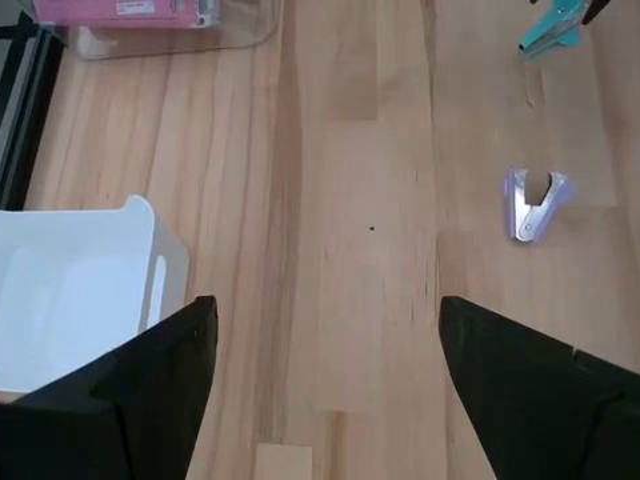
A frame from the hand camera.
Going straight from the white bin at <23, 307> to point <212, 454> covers 21.6 cm.
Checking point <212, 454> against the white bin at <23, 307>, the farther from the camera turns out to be the white bin at <23, 307>.
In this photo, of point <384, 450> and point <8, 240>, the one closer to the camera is point <384, 450>.
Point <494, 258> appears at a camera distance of 33.7 cm.
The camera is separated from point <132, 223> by 32.9 cm.
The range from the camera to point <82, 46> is 43.8 cm.
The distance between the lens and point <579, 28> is 39.0 cm.
